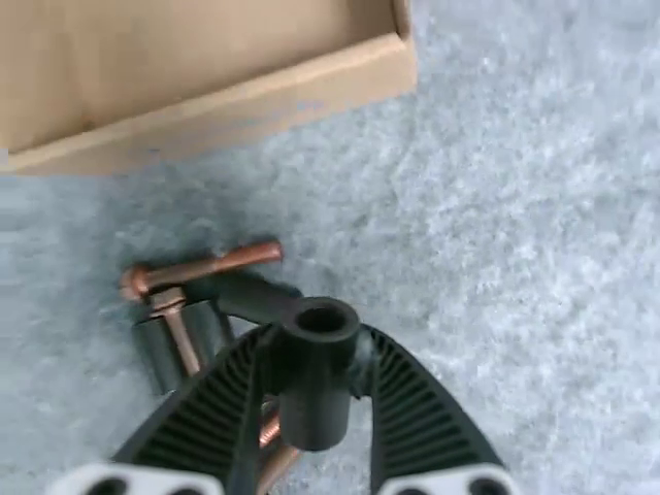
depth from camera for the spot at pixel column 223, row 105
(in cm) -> 15.1
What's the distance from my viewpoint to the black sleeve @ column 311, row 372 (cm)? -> 10.8
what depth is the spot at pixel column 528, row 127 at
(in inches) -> 6.8
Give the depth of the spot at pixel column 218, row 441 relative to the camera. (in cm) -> 8.4
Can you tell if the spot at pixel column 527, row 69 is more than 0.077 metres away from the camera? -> Yes.
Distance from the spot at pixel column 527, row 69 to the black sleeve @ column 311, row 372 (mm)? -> 137
